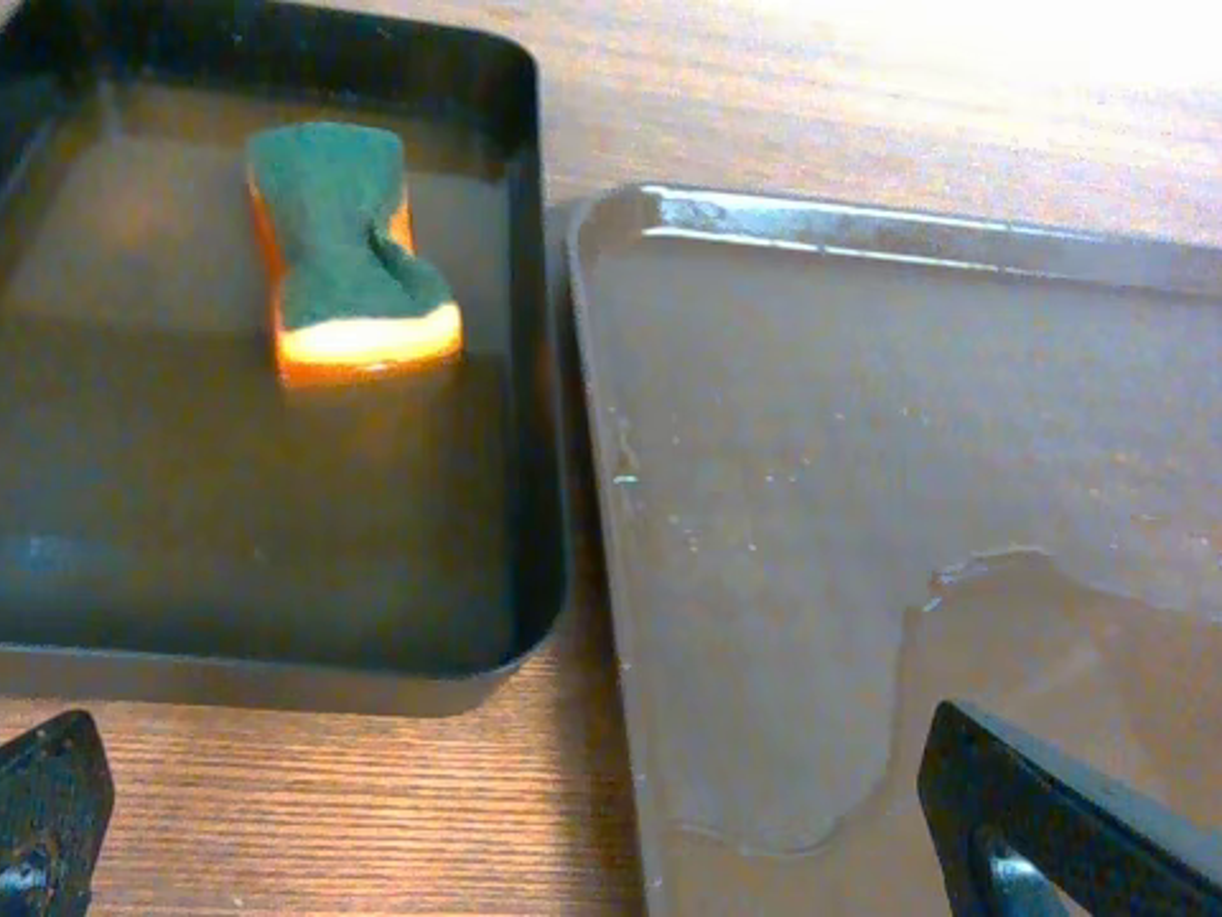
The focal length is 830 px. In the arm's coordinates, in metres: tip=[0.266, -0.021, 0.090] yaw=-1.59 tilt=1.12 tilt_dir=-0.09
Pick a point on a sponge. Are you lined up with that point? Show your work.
Sponge: pixel (362, 306)
Spot straight below the gripper: (443, 909)
Offset right in the image ≈ -0.036 m
Offset up in the image ≈ 0.153 m
Image right, in the arm's axes = (cos(yaw), sin(yaw)) = (cos(-1.59), sin(-1.59)) = (-0.019, -1.000)
Image up, in the arm's axes = (-sin(yaw), cos(yaw)) = (1.000, -0.019)
Move = offset right × image right + offset up × image up = -0.036 × (-0.019, -1.000) + 0.153 × (1.000, -0.019) = (0.154, 0.033) m
New position = tip + move = (0.266, -0.021) + (0.154, 0.033) = (0.420, 0.012) m
Distance to move = √(0.154² + 0.033²) = 0.157 m
Lined up (within 0.02 m)? 0.157 ≥ 0.02, so no
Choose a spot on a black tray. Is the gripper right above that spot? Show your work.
Black tray: pixel (36, 500)
Spot straight below the gripper: (443, 909)
Offset right in the image ≈ -0.114 m
Offset up in the image ≈ 0.092 m
Image right, in the arm's axes = (cos(yaw), sin(yaw)) = (cos(-1.59), sin(-1.59)) = (-0.019, -1.000)
Image up, in the arm's axes = (-sin(yaw), cos(yaw)) = (1.000, -0.019)
Move = offset right × image right + offset up × image up = -0.114 × (-0.019, -1.000) + 0.092 × (1.000, -0.019) = (0.094, 0.112) m
New position = tip + move = (0.266, -0.021) + (0.094, 0.112) = (0.360, 0.091) m
Distance to move = √(0.094² + 0.112²) = 0.146 m
Lined up (within 0.02 m)? 0.146 ≥ 0.02, so no
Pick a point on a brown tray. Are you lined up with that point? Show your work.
Brown tray: pixel (963, 429)
Spot straight below the gripper: (443, 909)
Offset right in the image ≈ 0.174 m
Offset up in the image ≈ 0.158 m
Image right, in the arm's axes = (cos(yaw), sin(yaw)) = (cos(-1.59), sin(-1.59)) = (-0.019, -1.000)
Image up, in the arm's axes = (-sin(yaw), cos(yaw)) = (1.000, -0.019)
Move = offset right × image right + offset up × image up = 0.174 × (-0.019, -1.000) + 0.158 × (1.000, -0.019) = (0.155, -0.177) m
New position = tip + move = (0.266, -0.021) + (0.155, -0.177) = (0.421, -0.198) m
Distance to move = √(0.155² + (-0.177)²) = 0.235 m
Lined up (within 0.02 m)? 0.235 ≥ 0.02, so no
